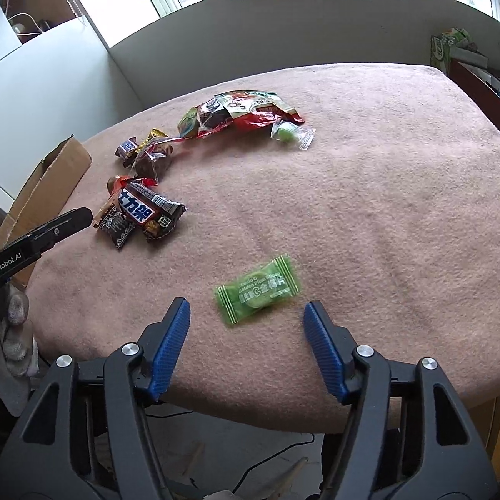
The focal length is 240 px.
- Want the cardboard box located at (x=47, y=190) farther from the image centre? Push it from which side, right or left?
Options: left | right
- right
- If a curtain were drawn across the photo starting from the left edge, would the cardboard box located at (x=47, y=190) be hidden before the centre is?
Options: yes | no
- yes
